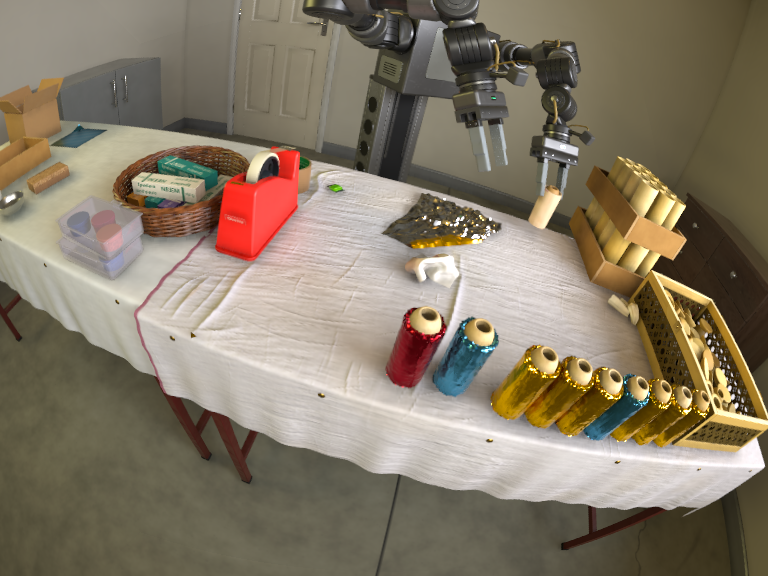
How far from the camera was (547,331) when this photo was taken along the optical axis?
56.7 cm

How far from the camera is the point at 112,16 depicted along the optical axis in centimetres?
140.5

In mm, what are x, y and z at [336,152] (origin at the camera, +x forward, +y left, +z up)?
(2684, 373, 1063)

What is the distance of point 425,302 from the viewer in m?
0.560

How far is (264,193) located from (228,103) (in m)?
2.689

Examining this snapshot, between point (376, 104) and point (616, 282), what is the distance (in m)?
0.985

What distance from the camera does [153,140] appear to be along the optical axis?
828mm

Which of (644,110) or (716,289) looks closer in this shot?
(716,289)

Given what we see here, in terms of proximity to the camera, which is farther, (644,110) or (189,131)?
(189,131)

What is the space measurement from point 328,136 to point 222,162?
2.120 metres

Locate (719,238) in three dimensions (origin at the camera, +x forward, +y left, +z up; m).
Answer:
(1.241, -1.677, 0.247)

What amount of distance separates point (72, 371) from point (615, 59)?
341.8 centimetres

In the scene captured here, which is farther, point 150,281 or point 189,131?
point 189,131

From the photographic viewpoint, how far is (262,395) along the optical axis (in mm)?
459

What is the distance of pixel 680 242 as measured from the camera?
0.615 metres

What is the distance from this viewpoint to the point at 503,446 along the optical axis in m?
0.422

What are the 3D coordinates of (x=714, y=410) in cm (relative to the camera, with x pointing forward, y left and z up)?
(36.0, -49.9, -18.5)

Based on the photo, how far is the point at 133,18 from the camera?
1585 mm

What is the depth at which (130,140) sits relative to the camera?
0.813 metres

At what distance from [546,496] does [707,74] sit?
299.5 cm

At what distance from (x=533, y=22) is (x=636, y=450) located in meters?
2.464

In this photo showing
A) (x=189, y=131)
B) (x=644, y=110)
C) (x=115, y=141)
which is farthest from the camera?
(x=189, y=131)

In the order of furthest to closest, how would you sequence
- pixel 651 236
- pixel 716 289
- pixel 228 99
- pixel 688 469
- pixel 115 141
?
pixel 228 99, pixel 716 289, pixel 115 141, pixel 651 236, pixel 688 469
